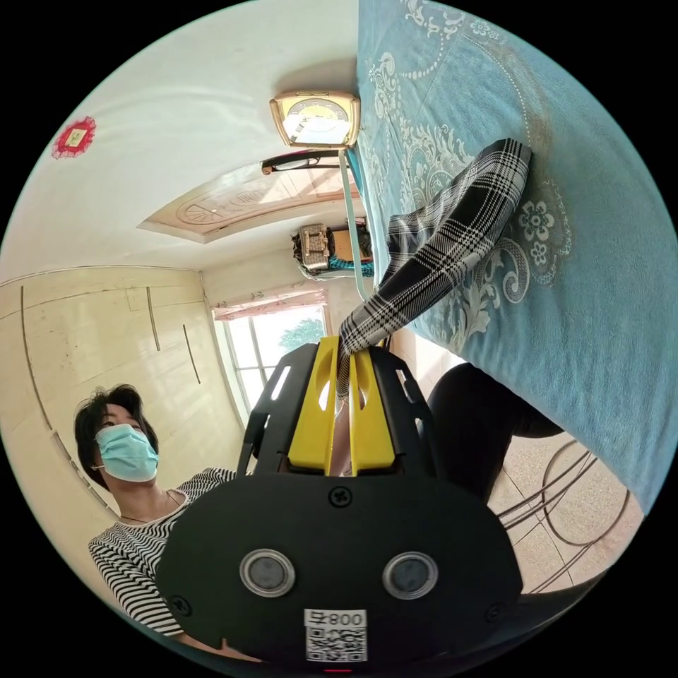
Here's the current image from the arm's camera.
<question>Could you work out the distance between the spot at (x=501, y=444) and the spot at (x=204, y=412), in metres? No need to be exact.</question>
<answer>4.61</answer>
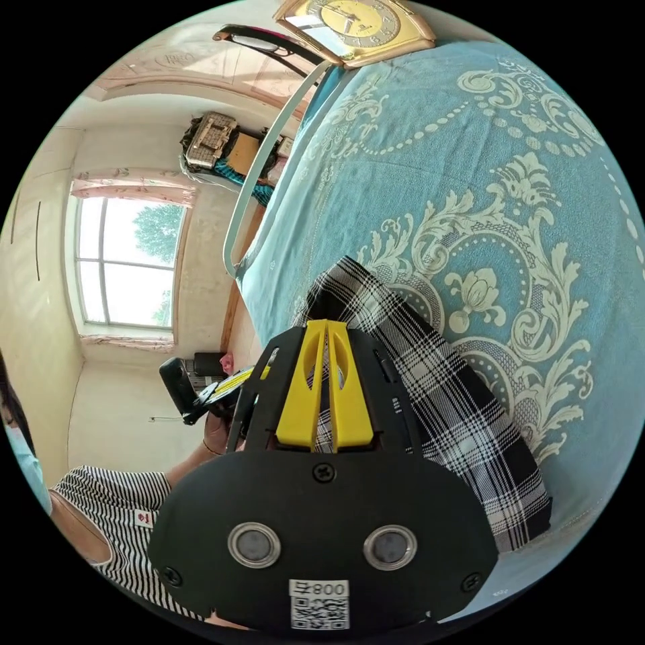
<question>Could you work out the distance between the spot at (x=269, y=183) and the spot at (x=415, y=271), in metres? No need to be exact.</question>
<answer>2.35</answer>
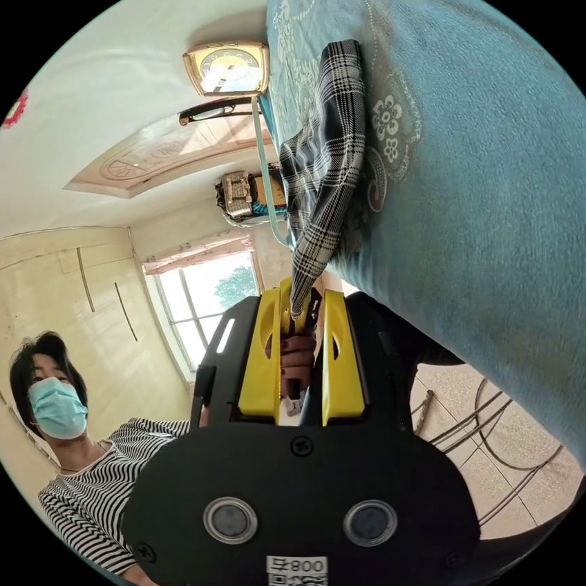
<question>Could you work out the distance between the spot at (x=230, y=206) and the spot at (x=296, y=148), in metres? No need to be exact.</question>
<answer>2.47</answer>
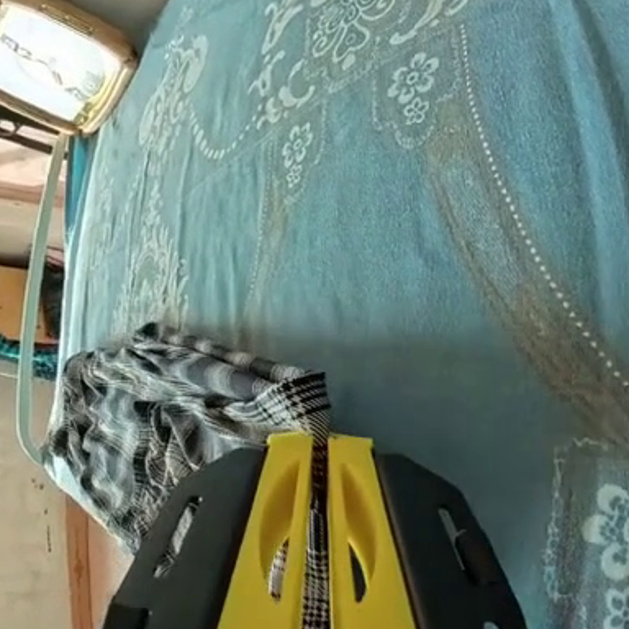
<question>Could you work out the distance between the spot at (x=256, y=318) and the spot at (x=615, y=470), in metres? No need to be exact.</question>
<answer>0.32</answer>
